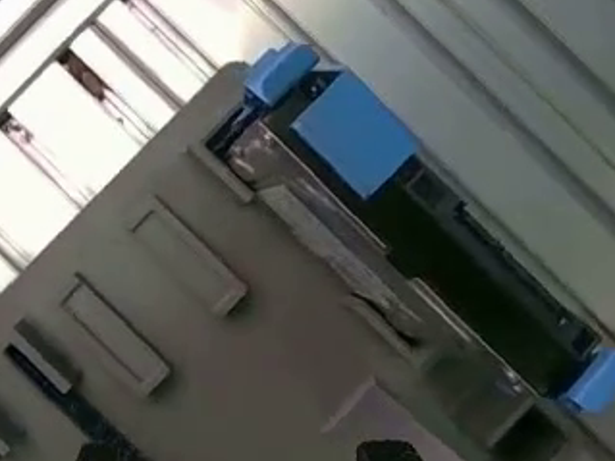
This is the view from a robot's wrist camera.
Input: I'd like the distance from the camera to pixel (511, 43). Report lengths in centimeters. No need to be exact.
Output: Approximately 36 centimeters
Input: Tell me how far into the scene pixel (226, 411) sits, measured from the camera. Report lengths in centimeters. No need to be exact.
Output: Approximately 34 centimeters
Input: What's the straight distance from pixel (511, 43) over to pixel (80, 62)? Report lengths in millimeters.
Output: Approximately 199 millimeters
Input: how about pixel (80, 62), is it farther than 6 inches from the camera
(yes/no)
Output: Yes
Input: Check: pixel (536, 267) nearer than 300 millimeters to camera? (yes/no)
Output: No
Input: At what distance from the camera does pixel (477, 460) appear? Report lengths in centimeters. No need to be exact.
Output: Approximately 36 centimeters
